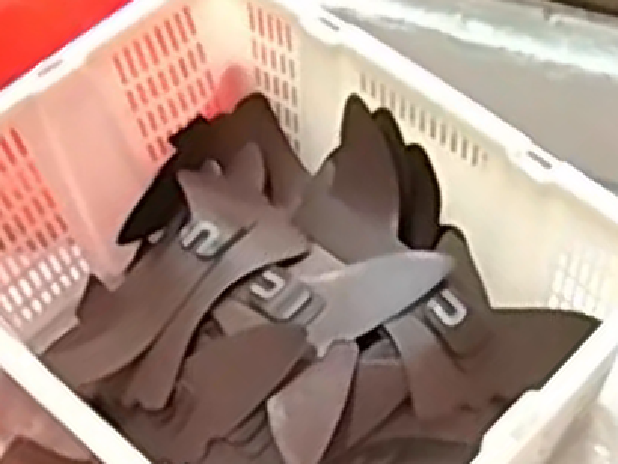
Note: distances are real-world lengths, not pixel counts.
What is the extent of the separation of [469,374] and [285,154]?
0.238m

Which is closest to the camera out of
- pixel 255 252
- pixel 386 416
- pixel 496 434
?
pixel 496 434

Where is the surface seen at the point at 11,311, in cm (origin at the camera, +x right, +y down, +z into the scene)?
(-20.0, 5.4, 81.7)

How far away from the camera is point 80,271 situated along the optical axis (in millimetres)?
845

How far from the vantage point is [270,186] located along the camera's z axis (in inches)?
33.02

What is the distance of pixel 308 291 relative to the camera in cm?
72.5

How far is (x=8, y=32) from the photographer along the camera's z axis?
870 mm

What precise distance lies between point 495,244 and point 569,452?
0.472ft

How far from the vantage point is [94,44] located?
2.475 feet

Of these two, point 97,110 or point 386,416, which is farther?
point 97,110

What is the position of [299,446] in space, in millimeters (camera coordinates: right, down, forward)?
(-5, 123, 670)

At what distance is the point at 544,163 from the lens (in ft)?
2.180

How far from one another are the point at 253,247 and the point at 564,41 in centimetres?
26.3

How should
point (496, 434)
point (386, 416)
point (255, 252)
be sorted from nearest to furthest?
point (496, 434)
point (386, 416)
point (255, 252)

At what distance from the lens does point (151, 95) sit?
31.74 inches

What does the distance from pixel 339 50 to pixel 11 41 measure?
0.269m

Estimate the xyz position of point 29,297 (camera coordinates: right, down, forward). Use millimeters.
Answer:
(-190, 45, 824)

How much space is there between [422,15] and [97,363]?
0.331 meters

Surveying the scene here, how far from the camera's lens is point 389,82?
28.89 inches

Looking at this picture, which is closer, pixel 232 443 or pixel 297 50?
pixel 232 443

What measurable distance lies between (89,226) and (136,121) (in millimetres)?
82

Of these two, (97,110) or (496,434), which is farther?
(97,110)

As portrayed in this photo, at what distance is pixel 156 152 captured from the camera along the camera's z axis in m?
0.838
